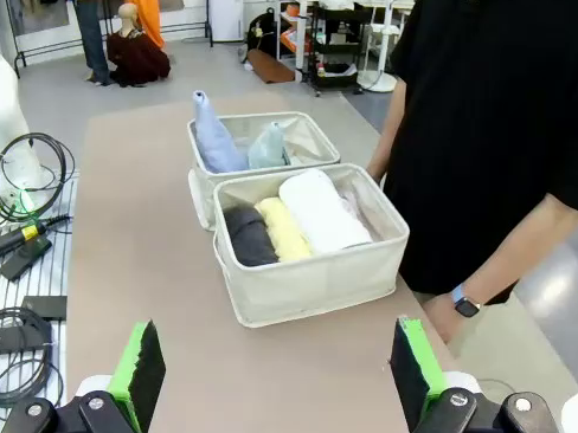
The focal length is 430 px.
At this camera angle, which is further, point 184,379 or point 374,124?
point 374,124

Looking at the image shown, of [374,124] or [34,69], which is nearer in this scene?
[374,124]

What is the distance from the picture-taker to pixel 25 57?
3829 mm

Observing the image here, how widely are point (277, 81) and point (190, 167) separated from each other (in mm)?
2709

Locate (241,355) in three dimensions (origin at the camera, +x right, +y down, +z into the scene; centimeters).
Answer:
(-7.3, 21.5, 63.5)

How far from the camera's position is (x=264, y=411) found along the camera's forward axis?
1.857 feet

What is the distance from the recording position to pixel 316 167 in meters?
0.808

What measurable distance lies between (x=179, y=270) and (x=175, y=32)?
4147 mm

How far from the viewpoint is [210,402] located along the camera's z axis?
1.874 ft

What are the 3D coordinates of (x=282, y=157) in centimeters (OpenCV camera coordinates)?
(-1.5, -13.3, 96.8)

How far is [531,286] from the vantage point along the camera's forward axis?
1.914 m

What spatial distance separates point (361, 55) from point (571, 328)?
8.930ft

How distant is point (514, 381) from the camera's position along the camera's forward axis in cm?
152.7

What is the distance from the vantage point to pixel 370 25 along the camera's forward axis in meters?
3.174

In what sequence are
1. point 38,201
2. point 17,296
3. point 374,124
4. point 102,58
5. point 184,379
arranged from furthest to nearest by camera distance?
1. point 102,58
2. point 374,124
3. point 38,201
4. point 17,296
5. point 184,379

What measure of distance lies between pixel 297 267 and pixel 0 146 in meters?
0.831

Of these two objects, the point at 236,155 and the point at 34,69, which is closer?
the point at 236,155

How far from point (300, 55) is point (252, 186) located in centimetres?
291.3

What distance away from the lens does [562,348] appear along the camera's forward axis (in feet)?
5.377

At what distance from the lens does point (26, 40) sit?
373.1 centimetres

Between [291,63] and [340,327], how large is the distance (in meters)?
3.490

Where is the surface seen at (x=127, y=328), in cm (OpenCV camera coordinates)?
(-26.4, 18.5, 65.5)

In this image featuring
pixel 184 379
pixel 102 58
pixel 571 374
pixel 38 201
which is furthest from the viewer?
pixel 102 58
